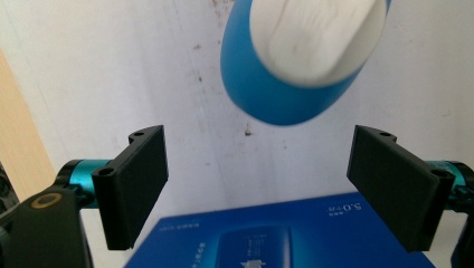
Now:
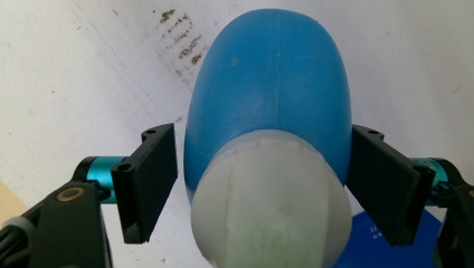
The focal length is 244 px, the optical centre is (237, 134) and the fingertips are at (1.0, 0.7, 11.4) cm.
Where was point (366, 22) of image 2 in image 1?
[396, 25]
